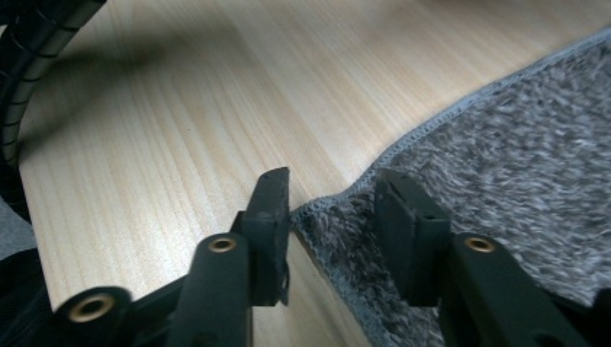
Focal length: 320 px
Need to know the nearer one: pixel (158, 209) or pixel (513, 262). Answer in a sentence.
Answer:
Between pixel (513, 262) and pixel (158, 209), the nearer to the camera turns out to be pixel (513, 262).
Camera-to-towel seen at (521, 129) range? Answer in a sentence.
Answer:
Judging by eye, the towel seen at (521, 129) is 12.9 cm from the camera.
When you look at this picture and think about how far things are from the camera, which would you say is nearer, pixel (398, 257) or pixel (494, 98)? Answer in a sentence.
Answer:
The nearer to the camera, of pixel (398, 257) and pixel (494, 98), is pixel (398, 257).
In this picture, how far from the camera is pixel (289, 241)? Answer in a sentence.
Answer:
Looking through the camera, pixel (289, 241) is about 11.3 cm away.
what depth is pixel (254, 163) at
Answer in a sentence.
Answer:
Measured from the camera, pixel (254, 163) is 12.6 cm away.
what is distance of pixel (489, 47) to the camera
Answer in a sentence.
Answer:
Judging by eye, pixel (489, 47) is 15.2 cm from the camera.
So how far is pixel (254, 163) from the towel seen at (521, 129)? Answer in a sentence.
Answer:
A string stretched from pixel (254, 163) to the towel seen at (521, 129) would measure 11.0 cm.
